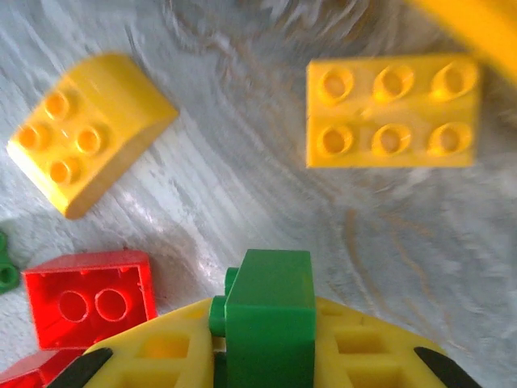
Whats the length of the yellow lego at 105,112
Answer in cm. 5.7 cm
